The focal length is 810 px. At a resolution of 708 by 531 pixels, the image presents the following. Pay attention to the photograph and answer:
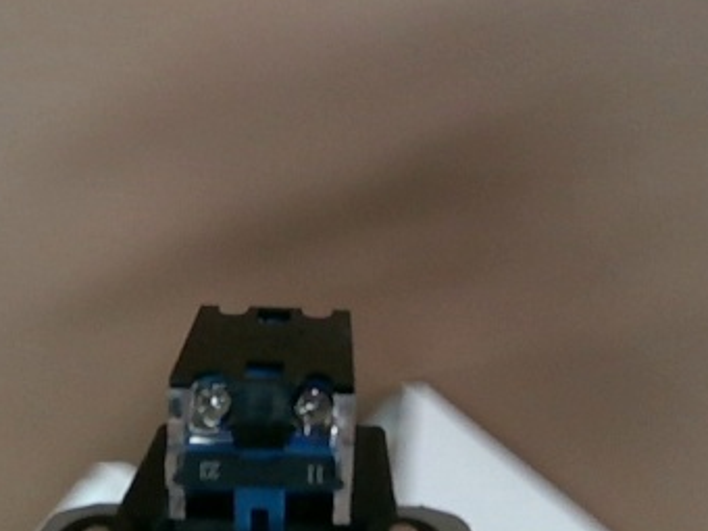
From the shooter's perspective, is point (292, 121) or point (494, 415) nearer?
point (292, 121)

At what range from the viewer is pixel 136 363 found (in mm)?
579

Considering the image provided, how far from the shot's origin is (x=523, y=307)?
1.712 ft

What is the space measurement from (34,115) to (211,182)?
0.409 feet

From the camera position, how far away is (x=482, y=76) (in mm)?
465

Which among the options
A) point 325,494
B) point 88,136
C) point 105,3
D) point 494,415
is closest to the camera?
point 325,494

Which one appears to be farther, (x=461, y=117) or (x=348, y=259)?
(x=348, y=259)

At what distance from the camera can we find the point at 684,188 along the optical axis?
47.7 cm

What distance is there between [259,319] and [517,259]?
377 millimetres

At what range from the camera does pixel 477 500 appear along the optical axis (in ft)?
1.619

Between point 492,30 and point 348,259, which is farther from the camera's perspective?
point 348,259

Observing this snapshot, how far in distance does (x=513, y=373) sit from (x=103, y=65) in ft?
1.086

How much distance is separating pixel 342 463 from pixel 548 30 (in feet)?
1.246

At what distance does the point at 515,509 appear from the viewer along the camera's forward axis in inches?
20.43

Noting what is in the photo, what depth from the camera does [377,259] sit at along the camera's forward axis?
1.711ft

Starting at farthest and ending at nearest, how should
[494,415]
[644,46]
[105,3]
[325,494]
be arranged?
1. [494,415]
2. [105,3]
3. [644,46]
4. [325,494]

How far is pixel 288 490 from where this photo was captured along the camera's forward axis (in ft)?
0.409

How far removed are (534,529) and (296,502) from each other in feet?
1.406

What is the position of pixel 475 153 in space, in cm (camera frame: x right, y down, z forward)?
(7.3, -6.8, 48.5)

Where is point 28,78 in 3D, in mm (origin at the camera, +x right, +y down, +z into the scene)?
(-210, -120, 502)

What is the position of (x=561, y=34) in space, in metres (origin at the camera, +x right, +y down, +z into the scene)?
(0.117, -0.131, 0.449)

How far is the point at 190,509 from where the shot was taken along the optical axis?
12.8 centimetres

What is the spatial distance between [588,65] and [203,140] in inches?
9.34
